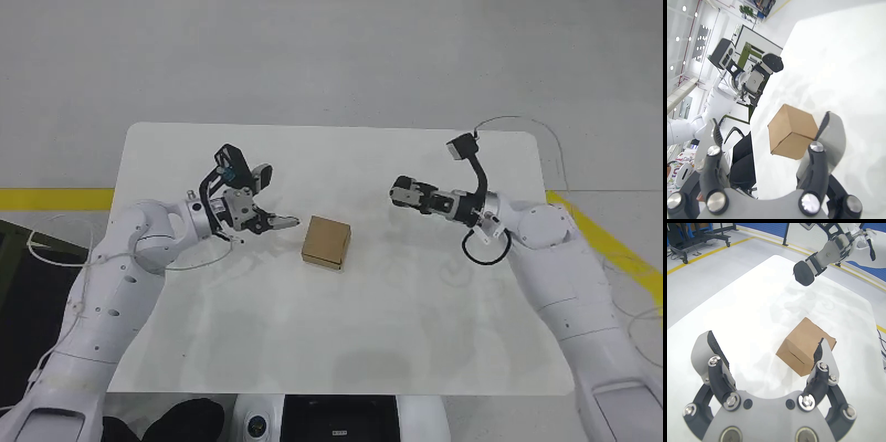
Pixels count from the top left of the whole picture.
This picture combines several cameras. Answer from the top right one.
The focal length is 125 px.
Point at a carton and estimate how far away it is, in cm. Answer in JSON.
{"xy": [792, 133], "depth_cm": 22.3}
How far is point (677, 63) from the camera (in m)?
5.16
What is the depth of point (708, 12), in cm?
454.2
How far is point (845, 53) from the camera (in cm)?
26.3
